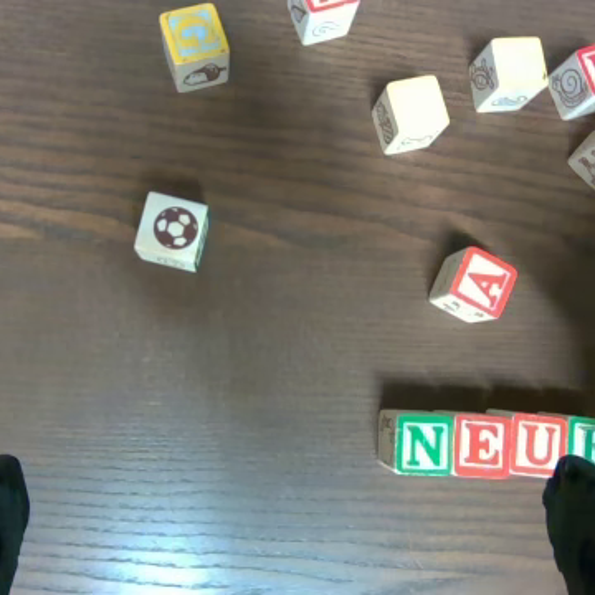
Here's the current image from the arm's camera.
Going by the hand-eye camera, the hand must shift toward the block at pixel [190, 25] up.
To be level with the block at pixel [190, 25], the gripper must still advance 240 millimeters.
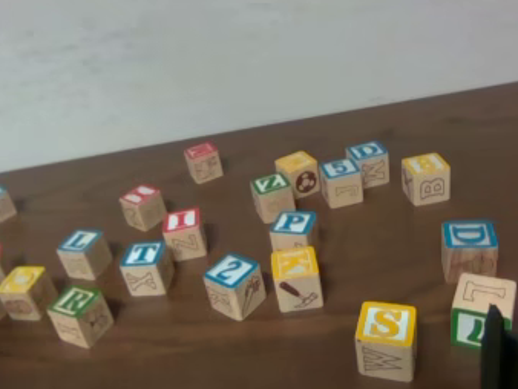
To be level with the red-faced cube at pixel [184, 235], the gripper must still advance 284 millimeters.
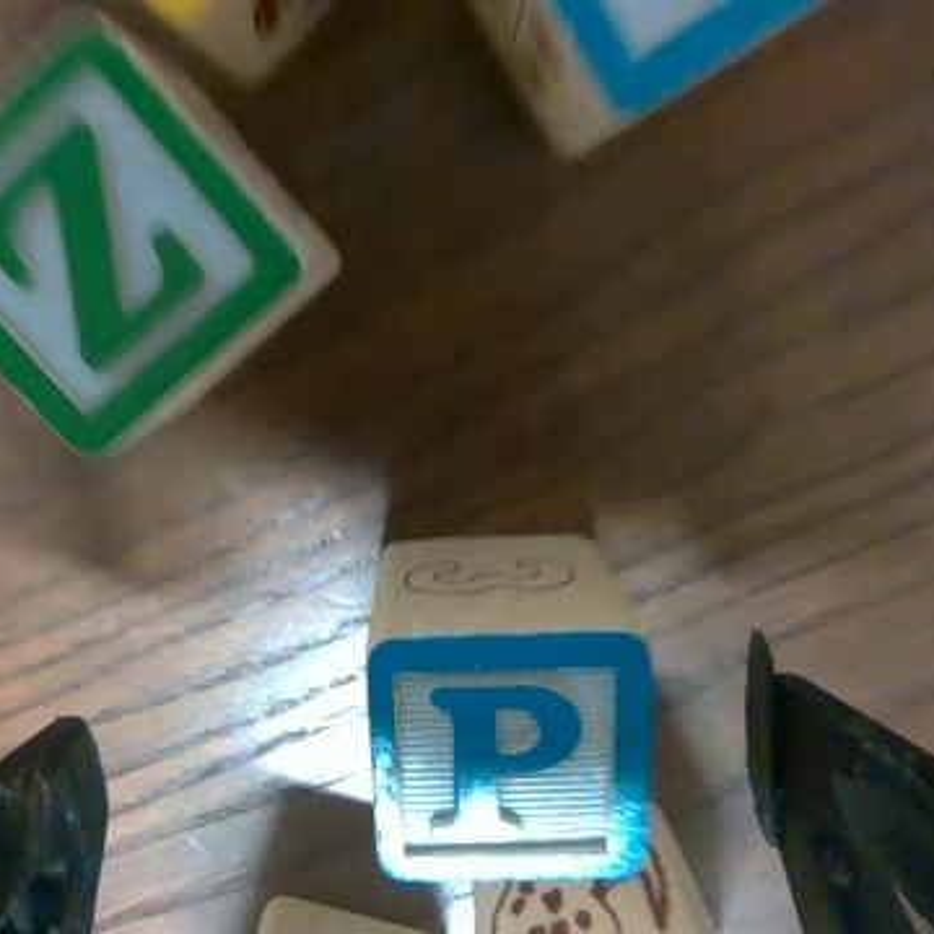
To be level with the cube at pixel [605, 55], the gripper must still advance 10 millimeters.
